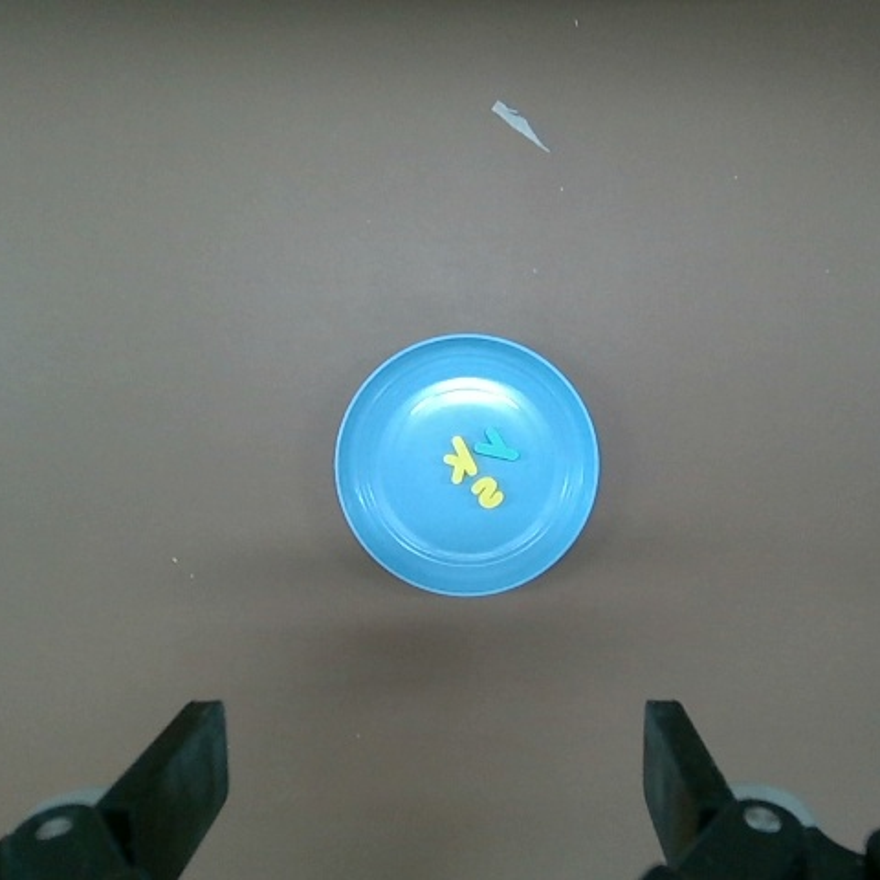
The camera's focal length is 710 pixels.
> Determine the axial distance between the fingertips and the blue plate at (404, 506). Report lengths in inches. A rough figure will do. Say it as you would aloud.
fifteen inches
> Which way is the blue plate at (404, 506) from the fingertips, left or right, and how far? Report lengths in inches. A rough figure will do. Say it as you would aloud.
left two inches
